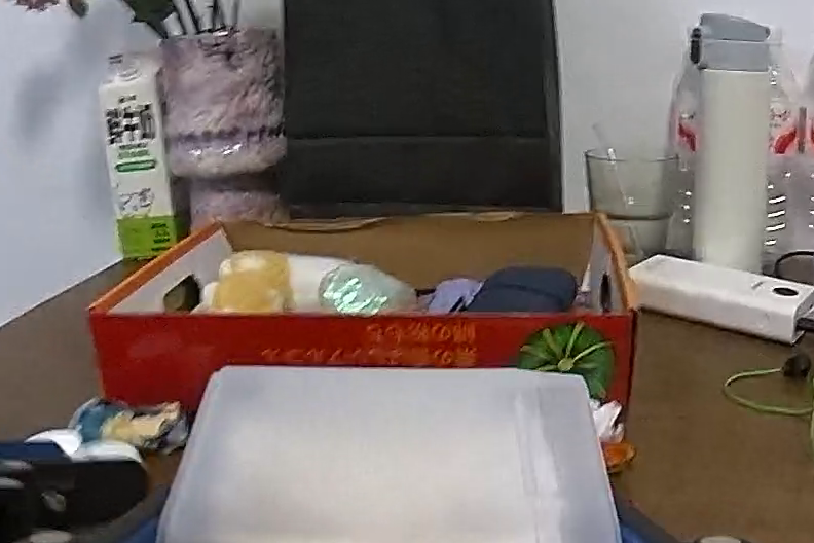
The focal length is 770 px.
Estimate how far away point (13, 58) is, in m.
0.907
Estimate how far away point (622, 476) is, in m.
0.370
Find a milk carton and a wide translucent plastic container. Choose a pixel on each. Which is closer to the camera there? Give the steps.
Milk carton: pixel (135, 165), depth ≈ 78.4 cm
Wide translucent plastic container: pixel (391, 520), depth ≈ 11.5 cm
Compare the depths: 11.5 < 78.4
Closer: wide translucent plastic container
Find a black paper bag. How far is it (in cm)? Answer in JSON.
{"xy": [421, 72], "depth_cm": 65.1}
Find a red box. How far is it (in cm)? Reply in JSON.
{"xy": [366, 346], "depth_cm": 41.6}
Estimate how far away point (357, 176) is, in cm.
70.1
